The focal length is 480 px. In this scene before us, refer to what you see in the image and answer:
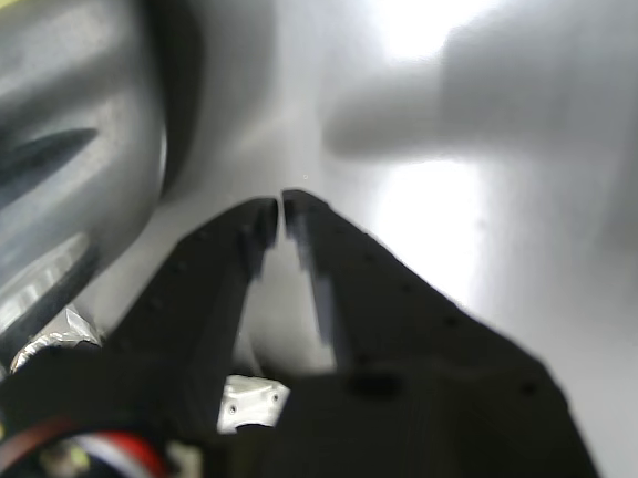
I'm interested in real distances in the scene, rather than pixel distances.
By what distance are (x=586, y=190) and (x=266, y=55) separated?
3.76 inches

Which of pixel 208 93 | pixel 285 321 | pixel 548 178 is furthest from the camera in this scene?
pixel 285 321

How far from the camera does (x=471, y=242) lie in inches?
5.23

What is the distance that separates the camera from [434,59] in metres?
0.106

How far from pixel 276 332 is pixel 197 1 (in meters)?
0.143

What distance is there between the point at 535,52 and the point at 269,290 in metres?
0.140

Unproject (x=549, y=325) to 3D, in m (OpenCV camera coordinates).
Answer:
(0.073, 0.027, 0.134)

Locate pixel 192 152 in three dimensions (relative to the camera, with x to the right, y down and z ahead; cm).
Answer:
(-4.7, -3.2, 17.0)

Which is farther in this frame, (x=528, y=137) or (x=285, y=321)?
(x=285, y=321)

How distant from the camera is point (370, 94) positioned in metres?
0.121

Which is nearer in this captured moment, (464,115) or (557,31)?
(557,31)

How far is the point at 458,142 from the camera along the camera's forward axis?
11.7cm

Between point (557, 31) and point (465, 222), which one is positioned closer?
point (557, 31)

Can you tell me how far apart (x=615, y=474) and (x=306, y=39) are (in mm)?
210

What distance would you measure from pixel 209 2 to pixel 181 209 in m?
0.094

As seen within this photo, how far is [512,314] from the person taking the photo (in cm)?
13.9

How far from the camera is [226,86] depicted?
144 mm

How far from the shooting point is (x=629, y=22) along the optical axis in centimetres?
7.4

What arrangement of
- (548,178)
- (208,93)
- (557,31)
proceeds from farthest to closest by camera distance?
(208,93), (548,178), (557,31)

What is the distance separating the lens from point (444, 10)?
9.7 cm

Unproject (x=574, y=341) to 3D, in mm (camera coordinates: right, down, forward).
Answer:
(82, 32, 131)

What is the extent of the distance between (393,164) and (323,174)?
24 millimetres

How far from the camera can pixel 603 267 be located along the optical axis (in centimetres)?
11.2
